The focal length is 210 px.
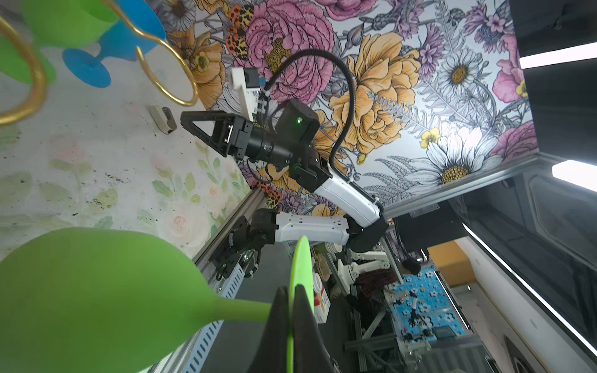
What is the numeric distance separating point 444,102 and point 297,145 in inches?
23.18

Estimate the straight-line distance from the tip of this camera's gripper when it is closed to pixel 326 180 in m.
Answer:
0.36

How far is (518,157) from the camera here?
69.9cm

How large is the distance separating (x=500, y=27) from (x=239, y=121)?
0.80 metres

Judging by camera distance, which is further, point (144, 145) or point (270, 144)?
point (144, 145)

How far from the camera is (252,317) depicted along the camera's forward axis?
98 millimetres

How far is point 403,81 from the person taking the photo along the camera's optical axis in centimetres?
68.4

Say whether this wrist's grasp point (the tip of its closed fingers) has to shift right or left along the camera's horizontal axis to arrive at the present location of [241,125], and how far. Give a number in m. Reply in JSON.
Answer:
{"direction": "left", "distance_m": 0.078}

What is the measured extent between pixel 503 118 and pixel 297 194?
0.73 m

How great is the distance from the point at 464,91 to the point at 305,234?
2.154 feet

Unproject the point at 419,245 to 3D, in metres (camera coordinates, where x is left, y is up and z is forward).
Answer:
(-0.531, -0.253, 0.864)

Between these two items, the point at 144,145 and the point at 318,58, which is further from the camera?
the point at 318,58

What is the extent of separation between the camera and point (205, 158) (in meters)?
0.64

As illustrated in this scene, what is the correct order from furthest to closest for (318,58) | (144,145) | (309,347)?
(318,58) > (144,145) > (309,347)

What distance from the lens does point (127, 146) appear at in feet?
1.42

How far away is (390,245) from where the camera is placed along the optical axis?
3.492 ft

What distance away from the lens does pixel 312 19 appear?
2.203 feet

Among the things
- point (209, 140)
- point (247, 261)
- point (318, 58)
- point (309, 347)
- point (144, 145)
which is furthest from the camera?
point (318, 58)

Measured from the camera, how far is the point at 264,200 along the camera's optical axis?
88.6 cm

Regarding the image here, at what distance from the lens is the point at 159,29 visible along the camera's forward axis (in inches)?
16.09

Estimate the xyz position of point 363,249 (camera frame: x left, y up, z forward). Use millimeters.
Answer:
(-198, -181, 578)

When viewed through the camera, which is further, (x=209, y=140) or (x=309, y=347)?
(x=209, y=140)

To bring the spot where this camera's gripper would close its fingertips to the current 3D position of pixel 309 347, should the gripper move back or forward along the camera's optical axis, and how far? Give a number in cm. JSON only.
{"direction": "back", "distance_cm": 3.1}

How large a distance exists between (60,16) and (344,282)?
152.1 centimetres

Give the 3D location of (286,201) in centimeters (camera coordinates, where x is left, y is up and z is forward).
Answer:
(2.0, -8.6, 89.9)

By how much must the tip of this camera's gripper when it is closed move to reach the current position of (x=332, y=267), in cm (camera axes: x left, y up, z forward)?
(-26.8, -47.5, 124.4)

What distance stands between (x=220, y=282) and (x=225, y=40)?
2.385ft
